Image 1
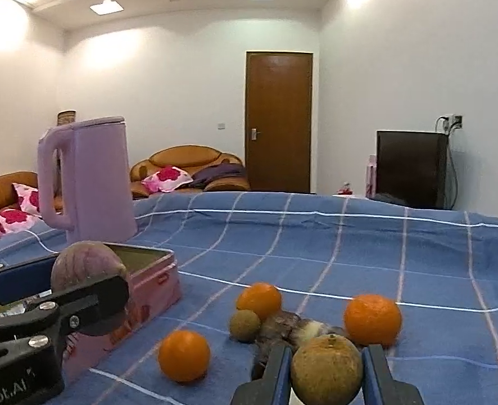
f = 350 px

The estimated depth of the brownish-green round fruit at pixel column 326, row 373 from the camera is 0.09 metres.
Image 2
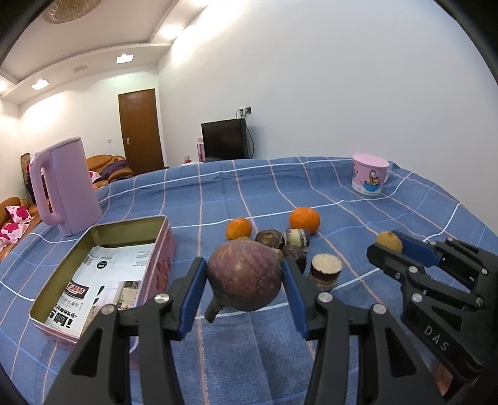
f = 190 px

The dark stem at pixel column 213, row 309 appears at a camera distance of 0.12 metres.
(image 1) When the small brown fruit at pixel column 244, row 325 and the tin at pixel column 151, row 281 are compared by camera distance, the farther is the tin.
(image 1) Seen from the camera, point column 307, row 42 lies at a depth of 4.34 metres.
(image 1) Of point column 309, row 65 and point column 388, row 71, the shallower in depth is point column 388, row 71.
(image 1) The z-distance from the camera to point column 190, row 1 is 3.97 metres.
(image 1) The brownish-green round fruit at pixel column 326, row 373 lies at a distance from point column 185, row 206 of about 0.54 metres.
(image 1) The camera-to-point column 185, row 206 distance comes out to 0.61 metres.
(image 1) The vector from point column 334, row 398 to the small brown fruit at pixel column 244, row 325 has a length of 0.18 metres.
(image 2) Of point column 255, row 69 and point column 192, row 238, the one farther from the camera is point column 255, row 69.
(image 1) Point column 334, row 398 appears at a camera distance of 0.09 metres.
